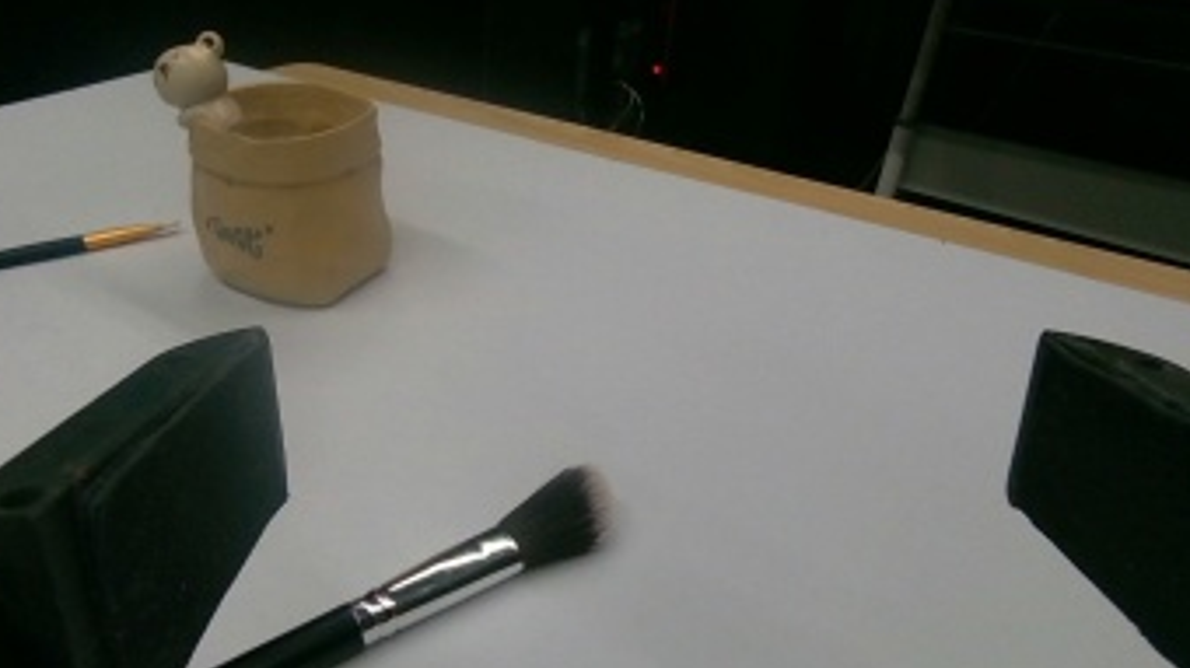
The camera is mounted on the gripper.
Is the breadth of the tan pot @ [285, 166] smaller than 100 mm?
A) Yes B) No
A) Yes

Could you work out the distance between the tan pot @ [285, 166] and the black makeup brush @ [547, 529]?
A) 24 mm B) 91 mm C) 176 mm D) 47 mm
C) 176 mm

Out of the black makeup brush @ [547, 529] and the tan pot @ [285, 166], which is closer in?
A) the black makeup brush B) the tan pot
A) the black makeup brush

